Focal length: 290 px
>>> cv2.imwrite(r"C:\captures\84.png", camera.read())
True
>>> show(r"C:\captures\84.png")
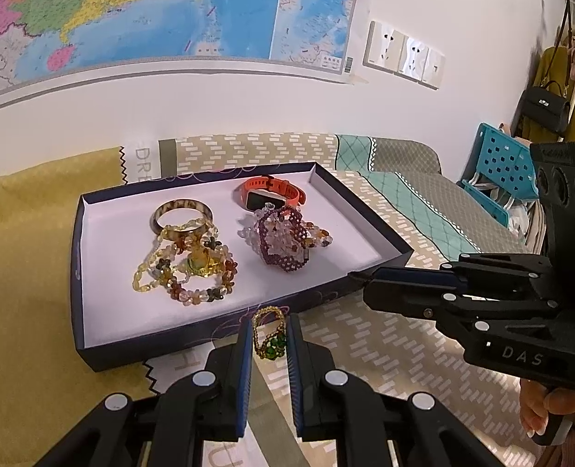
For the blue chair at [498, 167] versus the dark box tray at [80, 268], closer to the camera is the dark box tray.
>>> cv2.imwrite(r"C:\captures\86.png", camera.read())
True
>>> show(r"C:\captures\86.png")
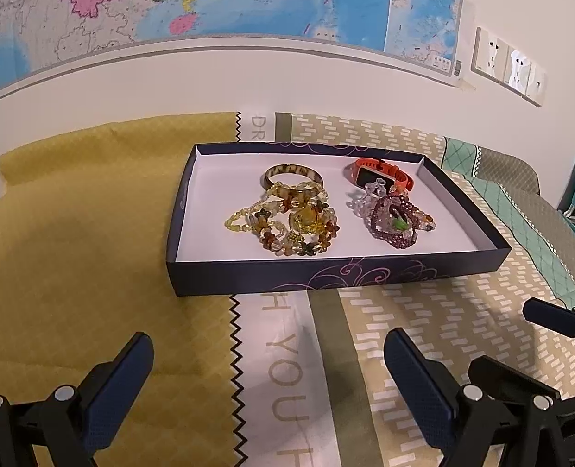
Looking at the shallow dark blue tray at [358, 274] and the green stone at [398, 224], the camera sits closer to the shallow dark blue tray.
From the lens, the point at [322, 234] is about 23.0 centimetres away.
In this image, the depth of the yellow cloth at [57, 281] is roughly 16.7 centimetres.
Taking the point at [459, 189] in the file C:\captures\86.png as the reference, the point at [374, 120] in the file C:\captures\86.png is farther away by 11.6 centimetres.
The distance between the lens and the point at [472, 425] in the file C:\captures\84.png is 15.3 centimetres.
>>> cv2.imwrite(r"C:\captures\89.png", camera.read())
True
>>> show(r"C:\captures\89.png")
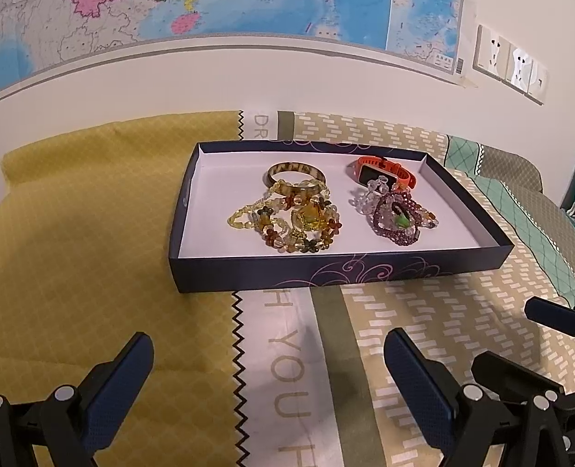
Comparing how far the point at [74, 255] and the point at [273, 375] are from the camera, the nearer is the point at [273, 375].
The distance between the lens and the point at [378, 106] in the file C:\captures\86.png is 39.3 centimetres.
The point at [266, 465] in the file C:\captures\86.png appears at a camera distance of 10.2 centimetres.
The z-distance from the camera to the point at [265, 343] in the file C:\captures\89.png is 15.7 centimetres.
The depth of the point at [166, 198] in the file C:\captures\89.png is 26.5 centimetres.
